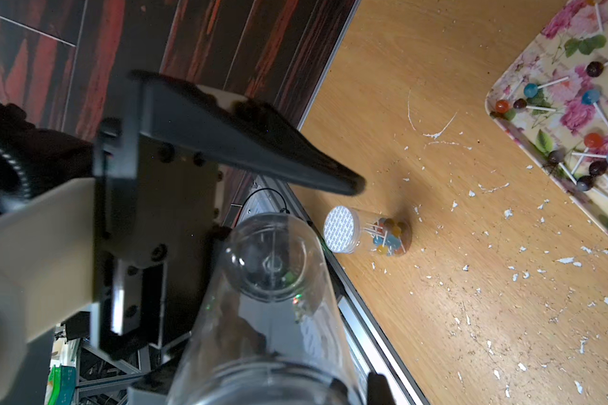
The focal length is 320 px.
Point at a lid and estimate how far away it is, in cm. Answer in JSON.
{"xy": [341, 231], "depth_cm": 38.7}
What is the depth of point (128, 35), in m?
0.528
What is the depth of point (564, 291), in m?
0.317
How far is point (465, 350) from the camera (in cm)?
37.8
